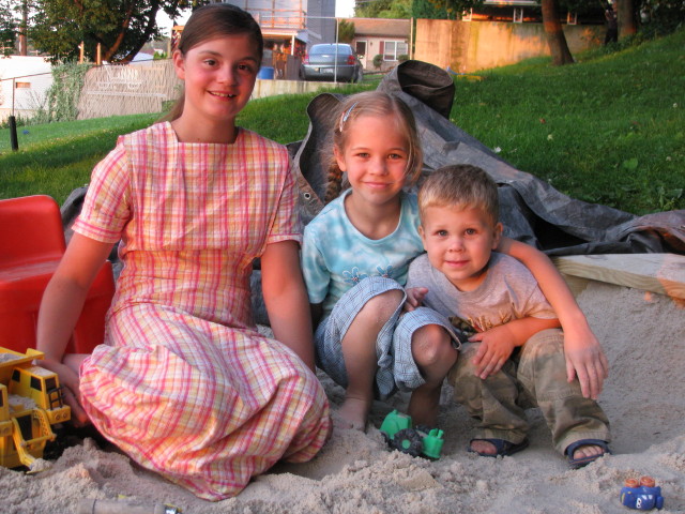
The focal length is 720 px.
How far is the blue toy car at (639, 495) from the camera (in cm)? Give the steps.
Edge pixels: (619, 497), (663, 497)
Physical size ≈ 10.7 cm
Size in the image = 663 − 619 = 44 px
Distance = focal length × physical size / size in the image = 720 × 10.7 / 44 = 175.1 cm
